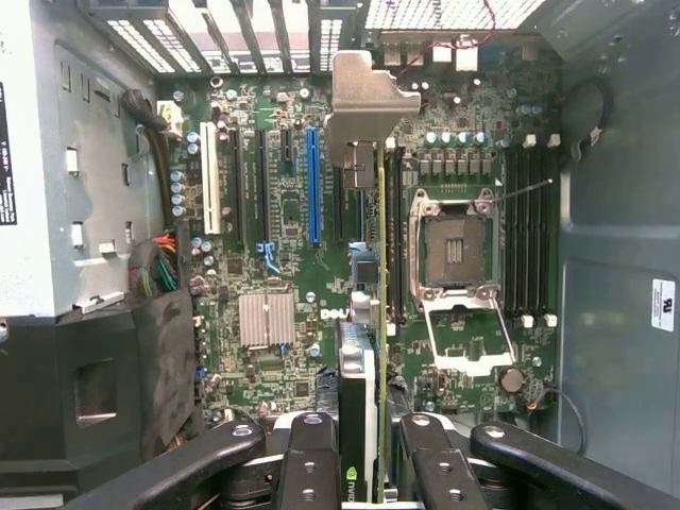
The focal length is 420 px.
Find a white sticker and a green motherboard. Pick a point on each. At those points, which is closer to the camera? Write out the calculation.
White sticker: pixel (661, 306), depth: about 25.0 cm
Green motherboard: pixel (275, 211), depth: about 34.2 cm
Compare the depths: 25.0 < 34.2
Closer: white sticker
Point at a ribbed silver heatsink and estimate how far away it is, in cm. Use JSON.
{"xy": [267, 319], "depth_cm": 34.4}
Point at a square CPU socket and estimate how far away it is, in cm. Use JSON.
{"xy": [454, 249], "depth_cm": 35.0}
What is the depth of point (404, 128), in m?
0.341
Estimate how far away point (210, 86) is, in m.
0.331
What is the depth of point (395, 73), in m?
0.333
